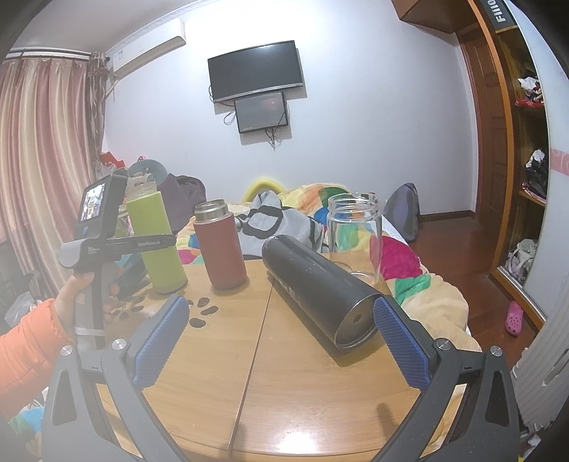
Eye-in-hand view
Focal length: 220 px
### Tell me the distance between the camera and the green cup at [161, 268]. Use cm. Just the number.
32

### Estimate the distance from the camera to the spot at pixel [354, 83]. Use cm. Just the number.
141

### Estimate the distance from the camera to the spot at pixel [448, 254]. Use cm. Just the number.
130

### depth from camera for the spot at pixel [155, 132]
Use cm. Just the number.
167

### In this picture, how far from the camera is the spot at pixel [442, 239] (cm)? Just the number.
152

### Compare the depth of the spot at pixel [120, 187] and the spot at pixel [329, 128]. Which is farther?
spot at pixel [329, 128]

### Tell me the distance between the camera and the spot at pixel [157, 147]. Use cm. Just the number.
174

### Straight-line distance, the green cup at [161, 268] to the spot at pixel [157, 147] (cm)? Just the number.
193

